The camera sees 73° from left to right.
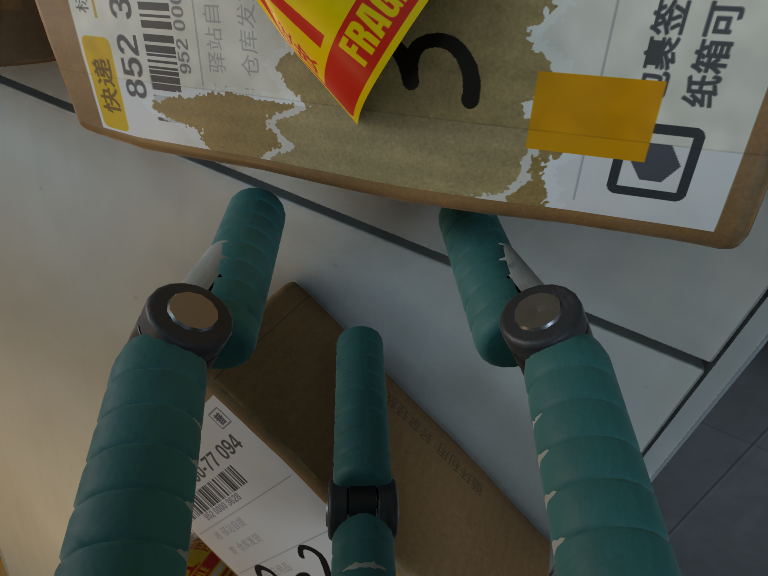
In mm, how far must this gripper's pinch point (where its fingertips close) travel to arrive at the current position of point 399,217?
43

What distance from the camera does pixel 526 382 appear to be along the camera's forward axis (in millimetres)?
84

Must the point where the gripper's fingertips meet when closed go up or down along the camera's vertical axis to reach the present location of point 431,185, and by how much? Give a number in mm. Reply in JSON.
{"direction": "up", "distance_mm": 19}

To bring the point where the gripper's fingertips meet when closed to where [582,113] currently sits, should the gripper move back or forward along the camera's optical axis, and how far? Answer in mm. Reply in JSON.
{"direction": "back", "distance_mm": 51}

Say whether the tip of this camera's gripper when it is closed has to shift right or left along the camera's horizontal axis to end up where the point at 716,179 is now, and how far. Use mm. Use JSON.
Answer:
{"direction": "right", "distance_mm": 55}

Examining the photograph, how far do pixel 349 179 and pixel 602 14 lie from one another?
50 millimetres

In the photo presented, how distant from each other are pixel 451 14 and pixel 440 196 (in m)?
0.029

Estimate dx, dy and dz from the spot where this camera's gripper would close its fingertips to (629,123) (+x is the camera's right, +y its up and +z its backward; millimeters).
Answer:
(42, 24, 53)

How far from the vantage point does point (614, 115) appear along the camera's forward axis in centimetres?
7.8

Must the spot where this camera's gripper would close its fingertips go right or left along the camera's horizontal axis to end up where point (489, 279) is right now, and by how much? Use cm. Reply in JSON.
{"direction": "right", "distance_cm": 2.6}

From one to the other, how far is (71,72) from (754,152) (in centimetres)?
13.5

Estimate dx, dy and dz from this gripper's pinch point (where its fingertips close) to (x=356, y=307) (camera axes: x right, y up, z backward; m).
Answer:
(-0.005, -0.007, -0.058)

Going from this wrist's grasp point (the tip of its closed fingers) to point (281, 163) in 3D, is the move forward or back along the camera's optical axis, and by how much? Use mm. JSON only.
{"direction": "back", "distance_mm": 24}

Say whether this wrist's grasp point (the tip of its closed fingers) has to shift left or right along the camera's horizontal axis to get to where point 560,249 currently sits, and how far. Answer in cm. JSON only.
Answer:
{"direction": "right", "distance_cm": 5.6}

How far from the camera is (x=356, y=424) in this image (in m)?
0.127

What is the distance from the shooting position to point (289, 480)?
0.154 m

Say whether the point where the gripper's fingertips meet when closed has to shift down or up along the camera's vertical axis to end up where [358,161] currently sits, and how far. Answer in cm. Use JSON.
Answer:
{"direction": "up", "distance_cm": 2.4}

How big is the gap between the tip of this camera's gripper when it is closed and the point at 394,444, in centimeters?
7.1

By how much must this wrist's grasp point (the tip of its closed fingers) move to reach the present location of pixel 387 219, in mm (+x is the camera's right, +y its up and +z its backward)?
(7, 22, -37)

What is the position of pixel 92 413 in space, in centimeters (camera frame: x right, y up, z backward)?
(-17.1, -7.4, -30.3)
